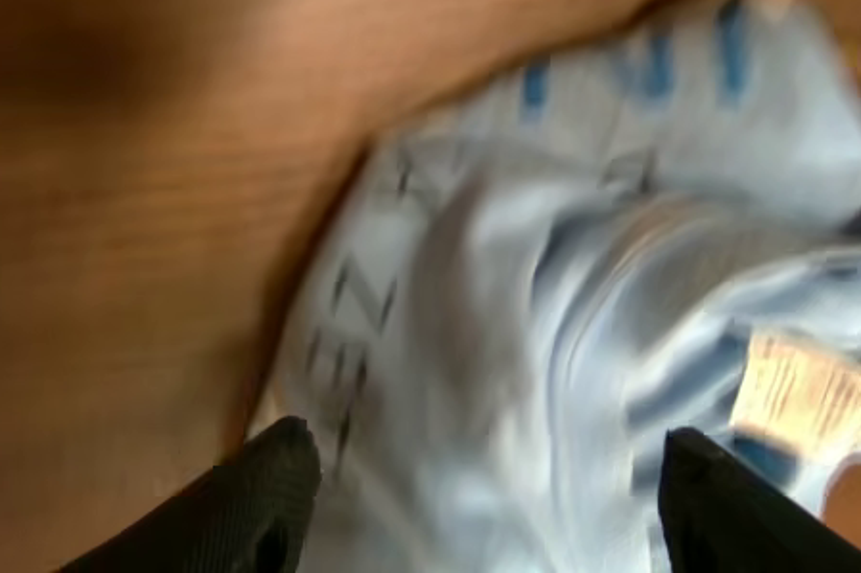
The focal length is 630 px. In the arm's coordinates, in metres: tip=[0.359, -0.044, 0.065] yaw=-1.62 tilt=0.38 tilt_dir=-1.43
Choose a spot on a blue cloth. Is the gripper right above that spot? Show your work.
Blue cloth: at (605, 267)
Where the gripper would land: (392, 274)
Gap right in the image ~ 0.046 m
Gap up in the image ~ 0.004 m
Image right, in the arm's axes = (cos(yaw), sin(yaw)) = (cos(-1.62), sin(-1.62)) = (-0.049, -0.999)
Image up, in the arm's axes = (-sin(yaw), cos(yaw)) = (0.999, -0.049)
Move = gap right * image right + gap up * image up = 0.046 * (-0.049, -0.999) + 0.004 * (0.999, -0.049) = (0.002, -0.046) m
Target = tip + move = (0.359, -0.044) + (0.002, -0.046) = (0.361, -0.090) m
Distance to move = sqrt(0.002**2 + (-0.046)**2) = 0.046 m
Lined up (within 0.02 m)? 0.046 >= 0.02, so no
